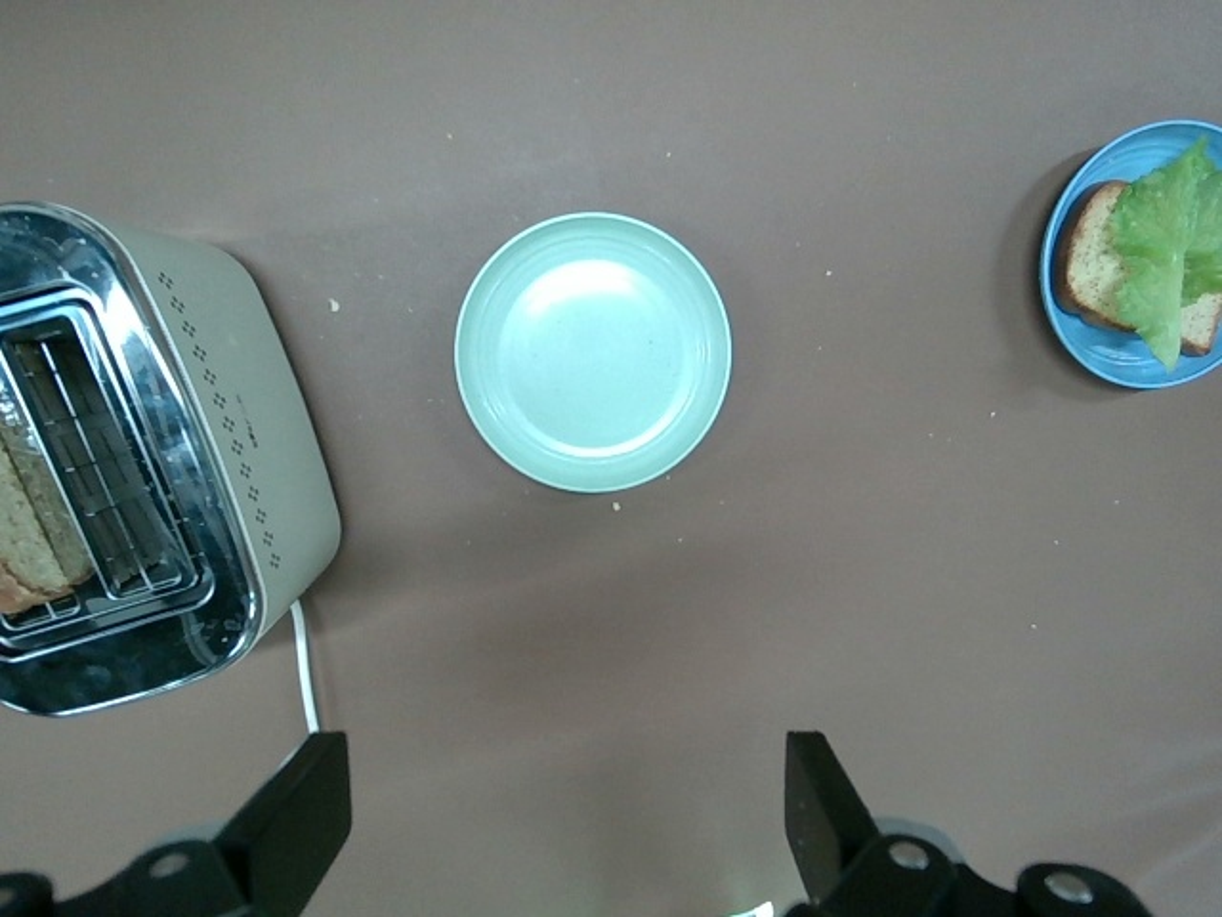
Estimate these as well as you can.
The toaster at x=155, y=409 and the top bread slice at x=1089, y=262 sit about sixty-three centimetres from each other.
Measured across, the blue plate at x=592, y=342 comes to twenty centimetres.
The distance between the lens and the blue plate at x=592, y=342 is fifty-four centimetres.
